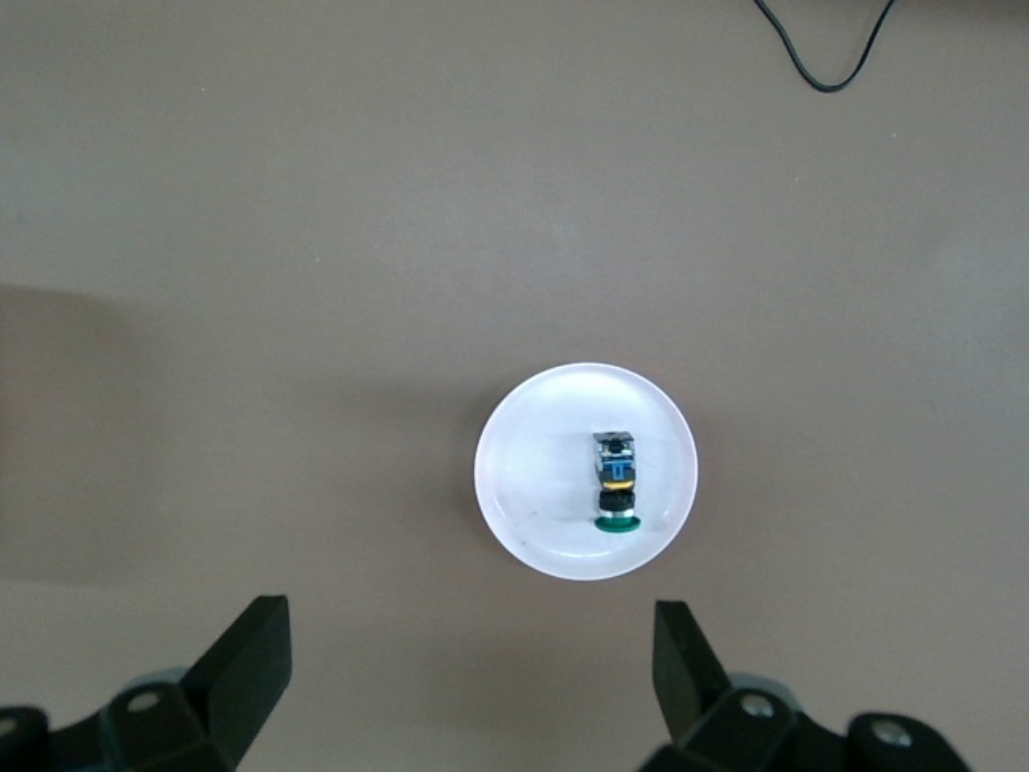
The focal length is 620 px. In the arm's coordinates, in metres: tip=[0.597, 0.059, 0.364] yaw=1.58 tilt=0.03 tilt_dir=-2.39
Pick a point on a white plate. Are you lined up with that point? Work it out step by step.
White plate: at (537, 489)
Going straight down, the gripper lands at: (510, 419)
Offset right in the image ~ 0.022 m
Offset up in the image ~ -0.061 m
Image right, in the arm's axes = (cos(yaw), sin(yaw)) = (cos(1.58), sin(1.58)) = (-0.009, 1.000)
Image up, in the arm's axes = (-sin(yaw), cos(yaw)) = (-1.000, -0.009)
Move = offset right * image right + offset up * image up = 0.022 * (-0.009, 1.000) + (-0.061) * (-1.000, -0.009) = (0.061, 0.023) m
Goal = tip + move = (0.597, 0.059) + (0.061, 0.023) = (0.658, 0.082) m
Length of the move = sqrt(0.061**2 + 0.023**2) = 0.065 m
Lined up (within 0.02 m)? 0.065 >= 0.02, so no
